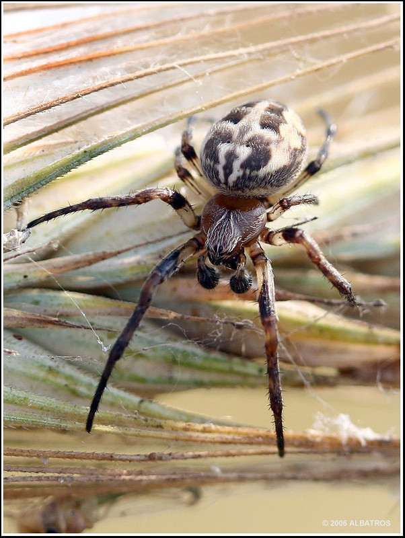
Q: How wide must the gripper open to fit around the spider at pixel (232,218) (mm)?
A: Around 14 millimeters
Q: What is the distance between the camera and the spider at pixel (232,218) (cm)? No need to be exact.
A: Around 4 centimeters
